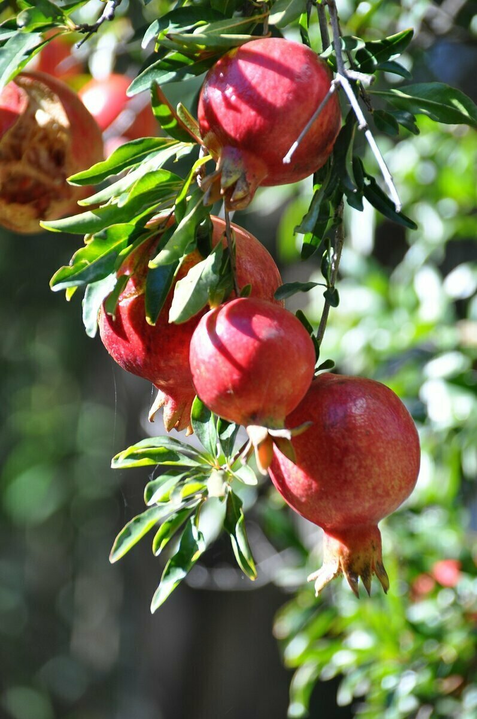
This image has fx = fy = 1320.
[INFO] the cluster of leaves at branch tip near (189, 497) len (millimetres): 114
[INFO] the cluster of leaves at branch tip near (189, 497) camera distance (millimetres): 741
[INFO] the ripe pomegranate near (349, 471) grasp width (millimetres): 74
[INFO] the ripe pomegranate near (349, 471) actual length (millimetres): 108
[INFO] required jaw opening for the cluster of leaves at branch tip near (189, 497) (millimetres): 76
